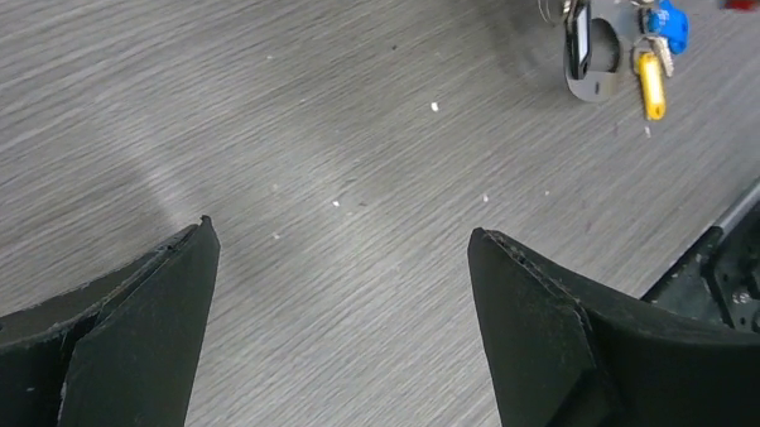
From the camera's view, is my hand to the right of the yellow key @ (649, 67)? (Y/N) -> N
Is the direct distance between the blue key @ (665, 20) and the gripper's fingertips at most 200 millimetres? (Y/N) -> N
